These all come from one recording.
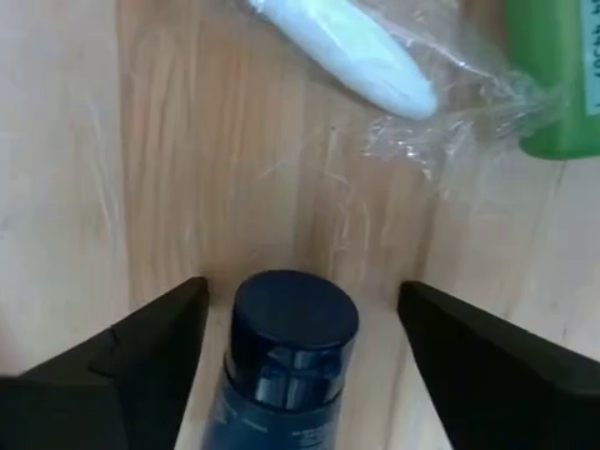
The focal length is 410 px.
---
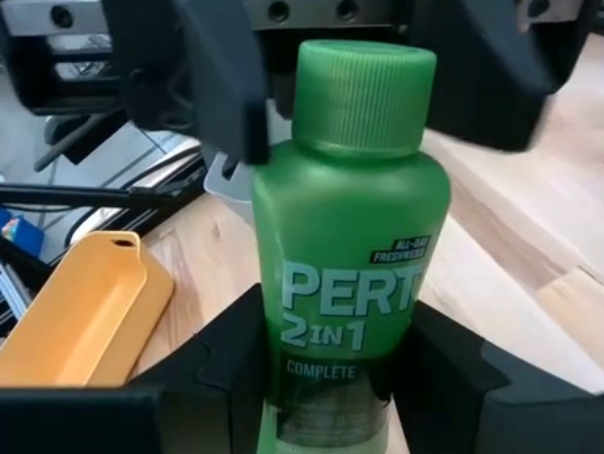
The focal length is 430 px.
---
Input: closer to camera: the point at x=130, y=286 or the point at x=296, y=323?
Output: the point at x=296, y=323
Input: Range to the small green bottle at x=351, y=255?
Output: around 2.8 inches
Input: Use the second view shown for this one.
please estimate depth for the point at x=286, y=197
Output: around 2.7 inches
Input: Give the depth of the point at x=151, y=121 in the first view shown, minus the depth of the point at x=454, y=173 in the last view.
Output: -12.5 inches
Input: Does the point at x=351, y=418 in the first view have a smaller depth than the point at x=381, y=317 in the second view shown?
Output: nope
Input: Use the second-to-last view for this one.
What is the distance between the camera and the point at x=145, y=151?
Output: around 3.6 inches
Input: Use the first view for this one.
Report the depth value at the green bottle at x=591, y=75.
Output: around 2.7 inches
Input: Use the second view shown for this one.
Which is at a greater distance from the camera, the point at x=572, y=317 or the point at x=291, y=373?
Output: the point at x=572, y=317
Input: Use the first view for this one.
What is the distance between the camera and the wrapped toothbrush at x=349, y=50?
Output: around 3.1 inches
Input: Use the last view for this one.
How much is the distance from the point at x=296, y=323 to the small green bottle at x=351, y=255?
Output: around 0.7 inches
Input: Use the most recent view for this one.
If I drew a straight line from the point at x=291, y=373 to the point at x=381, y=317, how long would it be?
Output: around 0.9 inches
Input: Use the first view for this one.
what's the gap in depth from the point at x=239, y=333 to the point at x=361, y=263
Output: around 0.8 inches
